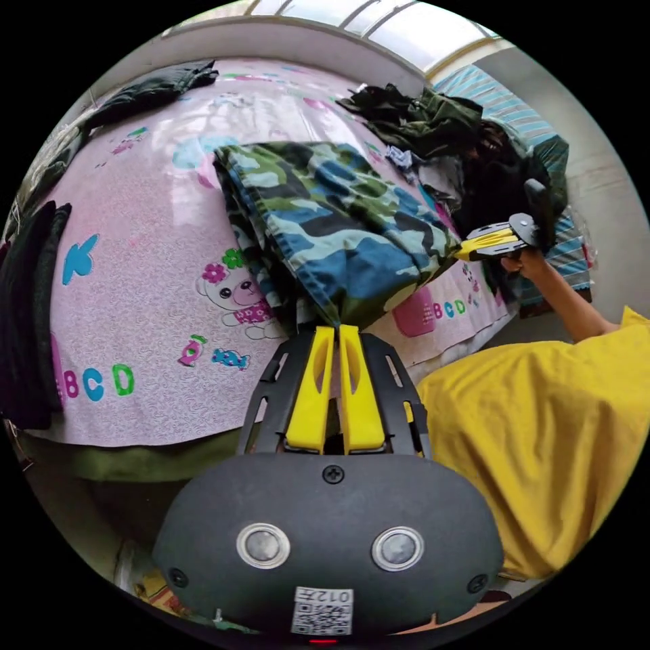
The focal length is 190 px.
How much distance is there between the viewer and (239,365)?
0.254 meters

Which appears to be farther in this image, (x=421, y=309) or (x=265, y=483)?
(x=421, y=309)

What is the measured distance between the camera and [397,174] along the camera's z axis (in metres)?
0.530

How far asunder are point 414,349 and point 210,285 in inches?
16.49

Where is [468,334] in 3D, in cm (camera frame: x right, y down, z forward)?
(46.3, 1.1, 52.2)

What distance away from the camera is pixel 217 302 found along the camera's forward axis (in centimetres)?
25.3

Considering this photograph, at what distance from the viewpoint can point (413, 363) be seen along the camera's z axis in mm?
397

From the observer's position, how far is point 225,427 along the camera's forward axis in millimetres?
227

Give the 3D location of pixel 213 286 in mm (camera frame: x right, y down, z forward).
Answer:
(-172, -67, 253)

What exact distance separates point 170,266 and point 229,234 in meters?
0.110

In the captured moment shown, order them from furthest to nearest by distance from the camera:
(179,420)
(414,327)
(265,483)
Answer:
1. (414,327)
2. (179,420)
3. (265,483)

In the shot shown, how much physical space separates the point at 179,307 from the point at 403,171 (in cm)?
81.7

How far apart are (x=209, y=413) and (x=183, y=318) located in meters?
0.139

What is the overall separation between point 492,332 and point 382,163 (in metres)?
0.850

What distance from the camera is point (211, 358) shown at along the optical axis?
23.7 centimetres

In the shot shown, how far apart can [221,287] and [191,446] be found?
240 millimetres

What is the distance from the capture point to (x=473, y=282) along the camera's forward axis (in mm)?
645

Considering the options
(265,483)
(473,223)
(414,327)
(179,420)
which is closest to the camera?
(265,483)

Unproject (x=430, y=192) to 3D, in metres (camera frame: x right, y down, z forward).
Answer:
(0.440, -0.590, 0.615)

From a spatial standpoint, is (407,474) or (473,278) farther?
(473,278)

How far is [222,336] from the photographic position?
9.84 inches

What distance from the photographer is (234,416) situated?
23.7cm

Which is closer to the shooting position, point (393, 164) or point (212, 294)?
point (212, 294)
